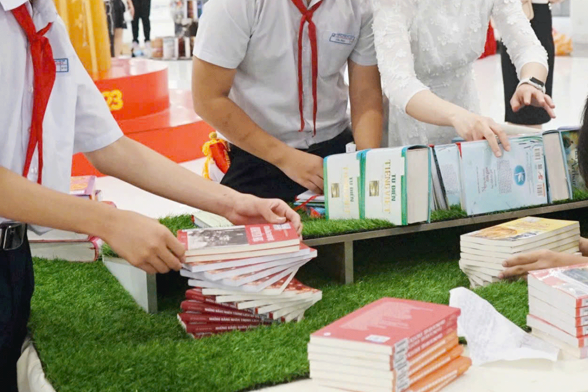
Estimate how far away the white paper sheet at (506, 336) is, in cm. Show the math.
Edges: (449, 291), (556, 360)
True size: about 23.5 cm
Apparent size = sqrt((556 - 449)^2 + (360 - 291)^2) = 127 px
Focal length: about 920 px
Depth = focal length * true size / apparent size = 920 * 23.5 / 127 = 170.2 cm
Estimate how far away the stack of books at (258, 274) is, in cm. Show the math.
Edges: (185, 291), (322, 292)
True size: about 27.2 cm
Apparent size = sqrt((322 - 185)^2 + (292 - 291)^2) = 137 px
Depth = focal length * true size / apparent size = 920 * 27.2 / 137 = 182.7 cm
